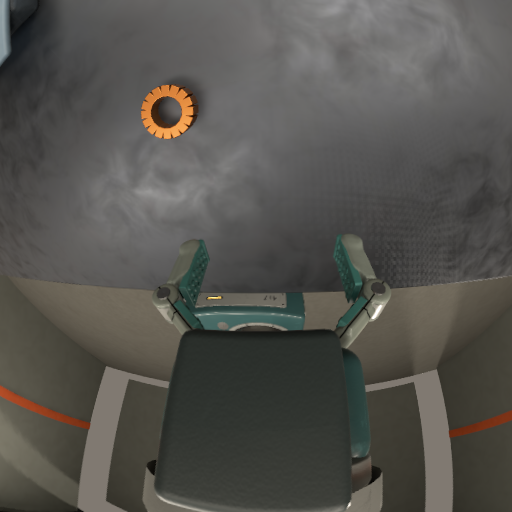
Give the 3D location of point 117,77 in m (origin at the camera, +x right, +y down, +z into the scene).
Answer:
(-0.145, -0.187, 0.148)

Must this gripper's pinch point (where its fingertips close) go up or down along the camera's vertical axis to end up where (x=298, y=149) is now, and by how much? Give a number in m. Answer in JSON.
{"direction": "up", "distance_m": 0.104}

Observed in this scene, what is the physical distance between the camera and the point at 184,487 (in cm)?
1.9

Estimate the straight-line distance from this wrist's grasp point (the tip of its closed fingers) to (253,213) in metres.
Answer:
0.16

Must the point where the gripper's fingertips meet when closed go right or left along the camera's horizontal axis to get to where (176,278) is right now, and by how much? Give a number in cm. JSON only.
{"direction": "left", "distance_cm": 4.4}

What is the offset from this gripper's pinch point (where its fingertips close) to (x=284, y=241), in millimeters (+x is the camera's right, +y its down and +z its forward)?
(30, -14, 177)

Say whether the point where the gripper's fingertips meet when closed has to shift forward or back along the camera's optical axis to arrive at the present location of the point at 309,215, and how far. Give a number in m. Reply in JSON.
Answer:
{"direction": "forward", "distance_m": 0.145}

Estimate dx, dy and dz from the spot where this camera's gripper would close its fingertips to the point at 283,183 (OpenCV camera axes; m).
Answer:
(0.023, -0.075, 0.118)

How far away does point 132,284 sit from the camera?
0.39 meters

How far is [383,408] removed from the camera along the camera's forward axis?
182.12 inches

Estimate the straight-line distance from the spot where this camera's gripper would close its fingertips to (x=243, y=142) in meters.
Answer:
0.14

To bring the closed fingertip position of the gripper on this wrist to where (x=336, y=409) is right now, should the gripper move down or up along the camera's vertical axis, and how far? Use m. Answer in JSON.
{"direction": "down", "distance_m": 0.029}

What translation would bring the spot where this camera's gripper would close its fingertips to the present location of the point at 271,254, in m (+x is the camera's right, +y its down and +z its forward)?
(0.014, 0.003, 0.195)

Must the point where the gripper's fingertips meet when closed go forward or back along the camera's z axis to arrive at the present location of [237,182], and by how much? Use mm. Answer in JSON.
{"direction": "forward", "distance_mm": 120}

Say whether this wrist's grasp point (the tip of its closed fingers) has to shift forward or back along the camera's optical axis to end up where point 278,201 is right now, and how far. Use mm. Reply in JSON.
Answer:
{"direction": "forward", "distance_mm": 135}

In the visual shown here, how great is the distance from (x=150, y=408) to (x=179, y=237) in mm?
7341

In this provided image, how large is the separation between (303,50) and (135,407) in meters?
7.89

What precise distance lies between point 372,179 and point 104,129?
1.046 feet

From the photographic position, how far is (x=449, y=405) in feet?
10.07

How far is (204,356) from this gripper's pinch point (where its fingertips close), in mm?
88
